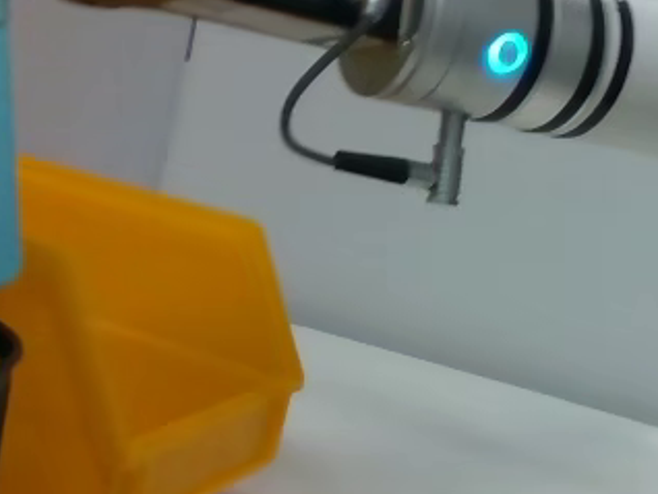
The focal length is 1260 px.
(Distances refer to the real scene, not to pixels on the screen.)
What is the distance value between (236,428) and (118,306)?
0.314 feet

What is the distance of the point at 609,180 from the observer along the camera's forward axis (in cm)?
85.0

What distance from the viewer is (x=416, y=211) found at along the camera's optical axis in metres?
0.893

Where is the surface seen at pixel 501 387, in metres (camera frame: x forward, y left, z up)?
(0.824, -0.114, -0.093)

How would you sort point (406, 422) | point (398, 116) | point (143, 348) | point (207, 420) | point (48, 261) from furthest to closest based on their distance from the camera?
point (398, 116) > point (406, 422) > point (143, 348) > point (207, 420) > point (48, 261)

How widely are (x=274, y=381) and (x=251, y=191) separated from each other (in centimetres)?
41.7

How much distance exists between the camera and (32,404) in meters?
0.426

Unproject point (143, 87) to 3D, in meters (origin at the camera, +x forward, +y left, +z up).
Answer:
(0.880, 0.126, 0.109)

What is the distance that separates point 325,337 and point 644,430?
222mm

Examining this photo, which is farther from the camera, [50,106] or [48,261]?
[50,106]

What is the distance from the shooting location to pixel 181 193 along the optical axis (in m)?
0.944

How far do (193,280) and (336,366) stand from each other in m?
0.271

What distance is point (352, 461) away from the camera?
0.630 metres

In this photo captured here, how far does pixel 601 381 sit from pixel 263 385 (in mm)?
417

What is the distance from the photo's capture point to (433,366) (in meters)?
0.843

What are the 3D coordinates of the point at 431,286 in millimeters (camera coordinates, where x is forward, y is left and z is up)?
(897, -73, -28)

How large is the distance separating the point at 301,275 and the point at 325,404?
0.222 meters

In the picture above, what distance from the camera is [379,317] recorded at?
0.911 m

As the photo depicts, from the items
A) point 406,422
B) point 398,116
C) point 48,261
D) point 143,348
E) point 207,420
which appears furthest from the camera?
point 398,116

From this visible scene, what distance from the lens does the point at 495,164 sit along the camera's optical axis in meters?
0.871

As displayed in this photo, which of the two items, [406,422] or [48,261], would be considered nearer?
[48,261]

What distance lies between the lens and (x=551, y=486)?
647mm

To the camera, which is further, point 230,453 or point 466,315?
point 466,315
